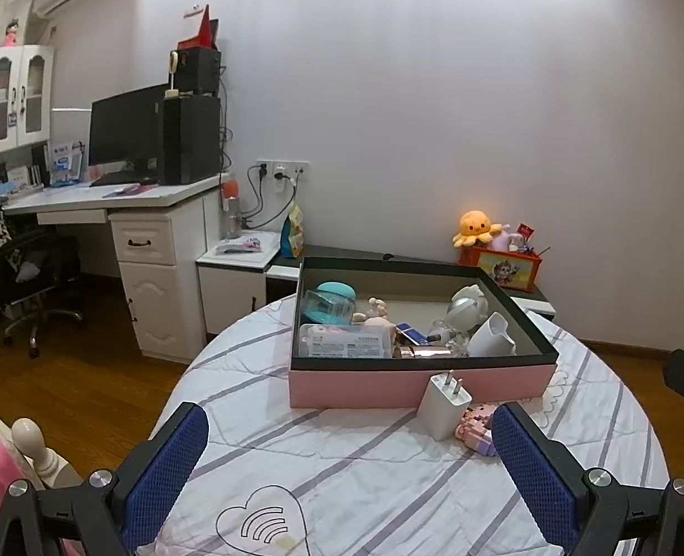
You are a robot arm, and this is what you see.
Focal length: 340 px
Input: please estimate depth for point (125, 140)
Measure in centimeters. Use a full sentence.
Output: The estimated depth of point (125, 140) from the camera is 132.8 centimeters.
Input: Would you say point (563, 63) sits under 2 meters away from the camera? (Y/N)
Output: Y
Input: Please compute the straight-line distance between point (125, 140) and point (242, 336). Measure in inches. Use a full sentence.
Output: Taking depth into account, point (125, 140) and point (242, 336) are 59.8 inches apart.
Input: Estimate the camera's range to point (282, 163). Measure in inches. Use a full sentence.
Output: From where the picture was taken, point (282, 163) is about 57.6 inches away.
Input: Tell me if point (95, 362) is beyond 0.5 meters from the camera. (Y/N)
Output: Y
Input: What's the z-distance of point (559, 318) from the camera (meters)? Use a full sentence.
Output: Point (559, 318) sits 1.575 meters from the camera.
